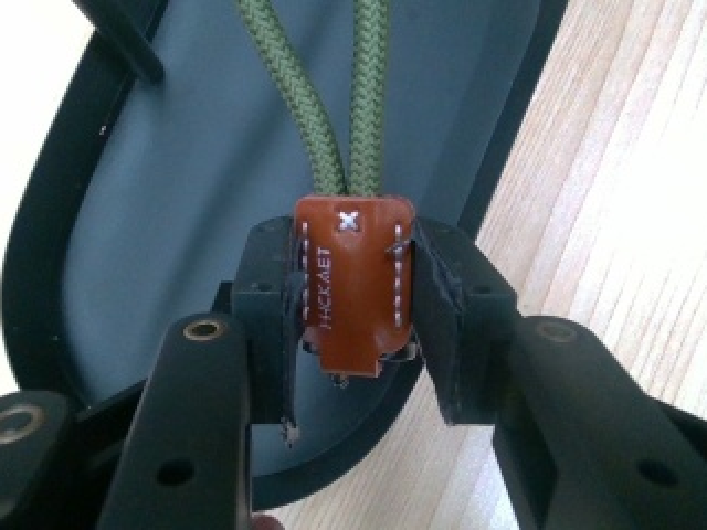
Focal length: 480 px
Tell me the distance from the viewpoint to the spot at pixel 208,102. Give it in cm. about 20.0 centimetres
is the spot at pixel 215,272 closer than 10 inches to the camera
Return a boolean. true
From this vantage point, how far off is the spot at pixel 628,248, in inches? about 8.1 inches
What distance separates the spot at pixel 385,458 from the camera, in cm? about 19.7 centimetres
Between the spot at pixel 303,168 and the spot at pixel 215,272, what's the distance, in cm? about 5.7 centimetres
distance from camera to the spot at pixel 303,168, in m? about 0.201 metres
